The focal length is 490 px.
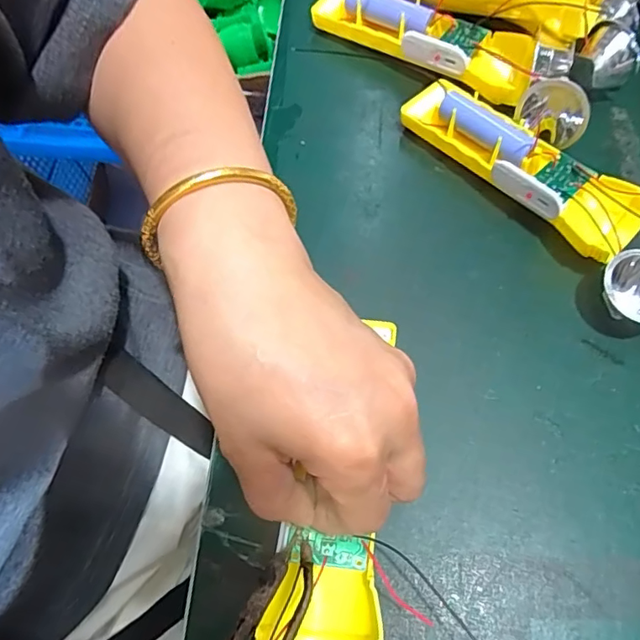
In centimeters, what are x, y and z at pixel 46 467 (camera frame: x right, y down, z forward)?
(-12.3, 6.8, 22.9)

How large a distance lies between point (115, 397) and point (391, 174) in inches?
8.87

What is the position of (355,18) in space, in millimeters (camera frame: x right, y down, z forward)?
(27, -214, 376)

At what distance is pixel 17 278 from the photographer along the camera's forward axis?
0.226m

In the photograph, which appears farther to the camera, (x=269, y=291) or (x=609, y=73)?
(x=609, y=73)

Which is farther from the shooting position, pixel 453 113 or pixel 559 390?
pixel 453 113

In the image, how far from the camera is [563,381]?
0.264 meters

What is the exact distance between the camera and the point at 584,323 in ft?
0.919

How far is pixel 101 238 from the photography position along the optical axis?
0.304 meters

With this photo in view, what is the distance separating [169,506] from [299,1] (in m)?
0.390

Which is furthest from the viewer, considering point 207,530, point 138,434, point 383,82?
point 383,82

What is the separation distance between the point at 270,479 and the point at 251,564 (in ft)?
0.249

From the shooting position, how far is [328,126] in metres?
0.358

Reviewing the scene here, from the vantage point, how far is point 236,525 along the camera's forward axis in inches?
9.48

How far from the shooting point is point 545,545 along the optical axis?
22.5cm

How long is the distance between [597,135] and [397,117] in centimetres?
14.0

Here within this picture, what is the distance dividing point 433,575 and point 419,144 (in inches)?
10.68

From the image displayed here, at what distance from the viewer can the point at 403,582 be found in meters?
0.222

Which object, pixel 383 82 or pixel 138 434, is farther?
pixel 383 82

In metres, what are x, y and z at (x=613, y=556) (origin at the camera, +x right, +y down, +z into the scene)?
(0.143, 0.115, 0.219)

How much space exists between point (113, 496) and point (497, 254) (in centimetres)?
27.0

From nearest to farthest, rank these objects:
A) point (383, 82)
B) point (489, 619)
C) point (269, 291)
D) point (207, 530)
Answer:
point (269, 291) → point (489, 619) → point (207, 530) → point (383, 82)

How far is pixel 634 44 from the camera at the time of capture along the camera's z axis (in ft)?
1.093
